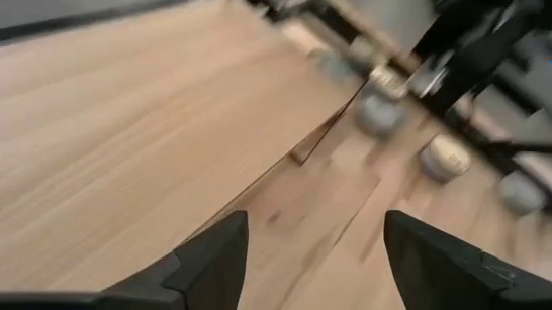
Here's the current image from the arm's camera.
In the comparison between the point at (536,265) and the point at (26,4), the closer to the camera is the point at (536,265).
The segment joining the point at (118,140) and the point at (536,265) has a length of 688 mm.
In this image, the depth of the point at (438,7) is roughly 410 mm.
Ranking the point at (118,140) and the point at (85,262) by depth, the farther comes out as the point at (118,140).
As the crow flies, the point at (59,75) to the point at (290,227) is 290 mm.
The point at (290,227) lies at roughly 417 mm from the camera.
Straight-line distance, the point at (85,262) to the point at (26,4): 1926 mm.
